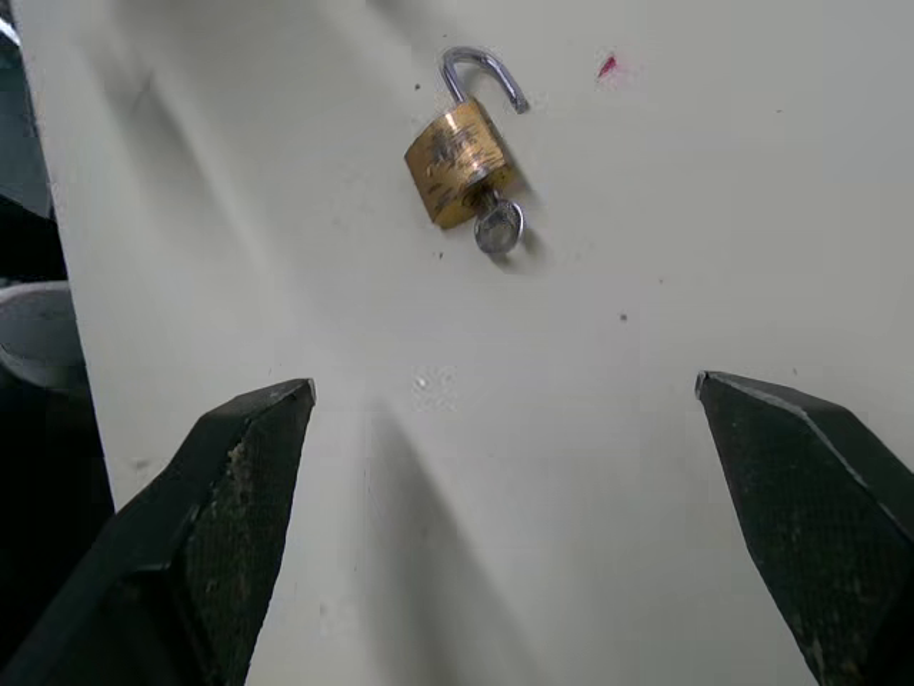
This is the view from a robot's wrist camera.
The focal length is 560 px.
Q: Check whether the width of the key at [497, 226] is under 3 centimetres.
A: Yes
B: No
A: A
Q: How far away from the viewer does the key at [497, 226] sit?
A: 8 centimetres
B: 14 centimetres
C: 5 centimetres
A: B
